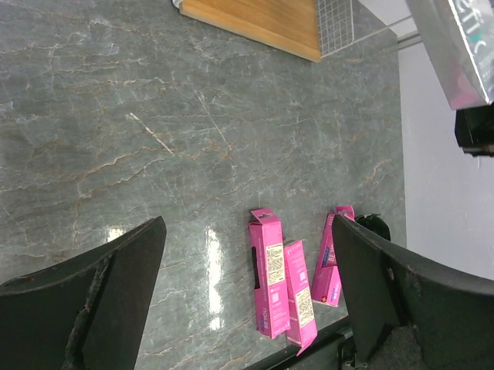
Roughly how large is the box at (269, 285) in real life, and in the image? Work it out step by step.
True size ~ 17.9 cm
Endpoints: (263, 209), (274, 337)
Size in pixels = sqrt((274 - 263)**2 + (337 - 209)**2) = 128 px
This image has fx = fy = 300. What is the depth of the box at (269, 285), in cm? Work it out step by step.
Distance = focal length * true size / size in pixels = 300 * 17.9 / 128 = 42.0 cm
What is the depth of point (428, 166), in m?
0.814
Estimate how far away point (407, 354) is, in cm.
7.8
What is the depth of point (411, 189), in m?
0.840
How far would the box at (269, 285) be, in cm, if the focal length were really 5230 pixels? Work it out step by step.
Distance = focal length * true size / size in pixels = 5230 * 17.9 / 128 = 731.4 cm
